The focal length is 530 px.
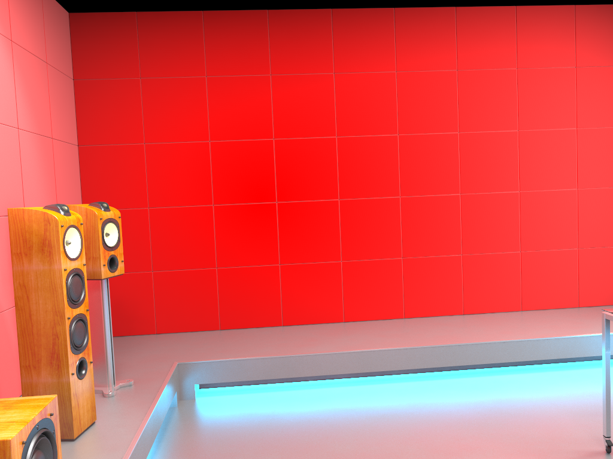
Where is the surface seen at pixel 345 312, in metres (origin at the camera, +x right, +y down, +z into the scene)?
(0.32, 0.68, 4.31)

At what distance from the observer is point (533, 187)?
14.4 ft

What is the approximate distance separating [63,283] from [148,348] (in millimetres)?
1618

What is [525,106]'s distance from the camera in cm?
434

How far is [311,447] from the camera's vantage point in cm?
272

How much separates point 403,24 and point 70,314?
3.29 meters

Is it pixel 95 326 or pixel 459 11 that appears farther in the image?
pixel 459 11

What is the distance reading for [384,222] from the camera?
169 inches

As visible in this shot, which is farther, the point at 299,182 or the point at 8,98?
the point at 299,182

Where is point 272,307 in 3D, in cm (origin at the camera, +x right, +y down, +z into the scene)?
(-27, 63, 426)

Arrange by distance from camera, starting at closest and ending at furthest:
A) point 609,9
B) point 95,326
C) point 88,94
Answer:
point 95,326, point 88,94, point 609,9

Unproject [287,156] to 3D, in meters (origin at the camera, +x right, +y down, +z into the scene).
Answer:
(-0.15, -0.58, 4.20)

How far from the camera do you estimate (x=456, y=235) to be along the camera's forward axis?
435cm

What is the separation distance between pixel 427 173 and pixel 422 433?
216cm

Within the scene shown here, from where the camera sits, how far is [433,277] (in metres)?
4.36

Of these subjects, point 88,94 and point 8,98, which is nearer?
point 8,98

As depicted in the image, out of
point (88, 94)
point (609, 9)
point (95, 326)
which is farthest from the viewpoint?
point (609, 9)

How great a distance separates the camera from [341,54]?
13.7ft

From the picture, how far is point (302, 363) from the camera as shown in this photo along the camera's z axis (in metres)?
3.49

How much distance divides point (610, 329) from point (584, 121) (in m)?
1.73

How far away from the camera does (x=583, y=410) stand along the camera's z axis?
3.02 meters

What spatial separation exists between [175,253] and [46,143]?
4.01 ft

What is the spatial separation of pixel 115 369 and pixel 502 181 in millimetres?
3251
